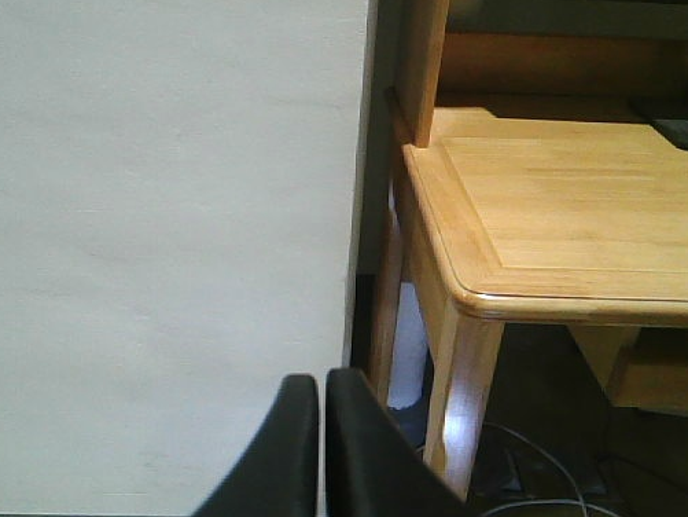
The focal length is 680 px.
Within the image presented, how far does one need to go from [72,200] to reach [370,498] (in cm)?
77.2

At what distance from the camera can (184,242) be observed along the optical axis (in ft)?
2.669

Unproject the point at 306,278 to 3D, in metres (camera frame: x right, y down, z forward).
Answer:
(-0.046, 0.025, 0.847)

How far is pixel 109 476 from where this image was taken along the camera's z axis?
3.307ft

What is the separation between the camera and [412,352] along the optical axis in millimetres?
1253

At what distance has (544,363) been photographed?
162.7 centimetres

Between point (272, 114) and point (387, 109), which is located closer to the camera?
point (272, 114)

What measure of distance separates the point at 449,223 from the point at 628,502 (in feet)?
3.099

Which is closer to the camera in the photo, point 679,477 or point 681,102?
point 681,102

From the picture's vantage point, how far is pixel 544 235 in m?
0.611

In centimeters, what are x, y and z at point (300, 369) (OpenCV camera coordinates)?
(-5.9, 14.9, 92.1)

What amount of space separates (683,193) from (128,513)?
880mm

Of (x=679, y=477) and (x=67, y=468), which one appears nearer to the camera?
(x=67, y=468)

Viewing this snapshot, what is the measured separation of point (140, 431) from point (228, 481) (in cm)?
94.7

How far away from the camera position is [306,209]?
79.7 centimetres

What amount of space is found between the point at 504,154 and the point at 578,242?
19.5 centimetres

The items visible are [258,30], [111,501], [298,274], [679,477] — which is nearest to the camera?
[258,30]

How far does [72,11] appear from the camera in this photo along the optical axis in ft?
2.204

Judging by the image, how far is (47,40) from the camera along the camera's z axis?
68.5cm

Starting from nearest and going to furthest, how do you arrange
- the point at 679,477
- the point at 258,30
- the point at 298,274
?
the point at 258,30
the point at 298,274
the point at 679,477

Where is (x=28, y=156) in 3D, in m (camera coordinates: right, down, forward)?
(-0.350, -0.114, 0.747)

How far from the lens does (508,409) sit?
1.493m

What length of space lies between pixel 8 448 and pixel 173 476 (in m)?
0.236
